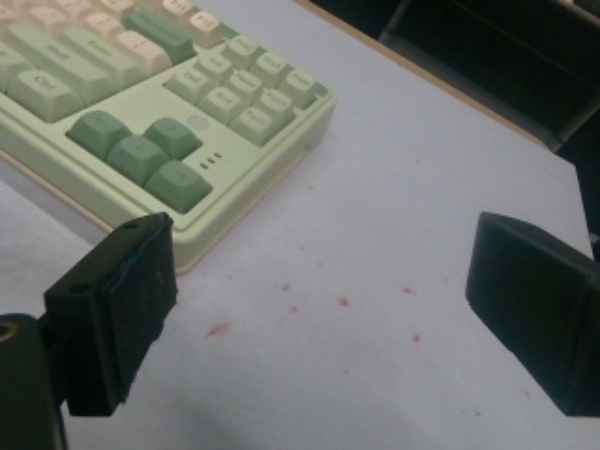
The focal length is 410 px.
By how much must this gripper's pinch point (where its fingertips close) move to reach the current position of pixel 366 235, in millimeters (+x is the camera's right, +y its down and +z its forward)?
(30, -1, 108)

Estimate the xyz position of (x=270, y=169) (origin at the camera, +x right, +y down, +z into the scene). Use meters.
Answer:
(-0.014, -0.026, 0.193)

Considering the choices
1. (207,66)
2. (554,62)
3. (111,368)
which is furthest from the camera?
(554,62)

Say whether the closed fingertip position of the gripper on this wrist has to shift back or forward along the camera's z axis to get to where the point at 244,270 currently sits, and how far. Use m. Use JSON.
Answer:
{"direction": "forward", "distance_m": 0.060}

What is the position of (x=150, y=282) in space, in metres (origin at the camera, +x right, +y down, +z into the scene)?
(-0.031, 0.012, 0.083)

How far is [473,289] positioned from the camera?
3.84 inches

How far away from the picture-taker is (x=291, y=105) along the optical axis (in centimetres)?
21.0

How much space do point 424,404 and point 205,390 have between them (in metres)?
0.089

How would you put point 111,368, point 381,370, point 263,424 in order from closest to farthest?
point 111,368 < point 263,424 < point 381,370

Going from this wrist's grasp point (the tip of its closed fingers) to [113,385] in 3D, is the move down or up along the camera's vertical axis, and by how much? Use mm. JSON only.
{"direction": "down", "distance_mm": 20}

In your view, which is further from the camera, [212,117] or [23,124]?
[212,117]

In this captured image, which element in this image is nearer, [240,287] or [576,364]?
[576,364]

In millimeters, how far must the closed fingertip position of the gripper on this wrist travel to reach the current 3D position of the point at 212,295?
65

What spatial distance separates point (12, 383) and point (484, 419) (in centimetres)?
17.7

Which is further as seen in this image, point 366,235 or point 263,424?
point 366,235

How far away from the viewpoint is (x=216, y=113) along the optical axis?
19.2cm

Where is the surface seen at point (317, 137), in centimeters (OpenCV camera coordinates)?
(1.1, -5.3, 24.9)

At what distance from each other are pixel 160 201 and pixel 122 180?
0.052 ft

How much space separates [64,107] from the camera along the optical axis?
16.0 cm

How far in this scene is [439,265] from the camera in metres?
0.228

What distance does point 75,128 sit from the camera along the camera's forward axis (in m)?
0.155

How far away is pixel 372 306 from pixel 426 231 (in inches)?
3.10

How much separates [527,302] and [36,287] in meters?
0.144

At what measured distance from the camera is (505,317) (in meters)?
0.088

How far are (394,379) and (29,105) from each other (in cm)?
18.2

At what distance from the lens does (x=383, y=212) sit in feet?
0.789

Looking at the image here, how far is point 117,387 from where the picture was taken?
0.224 ft
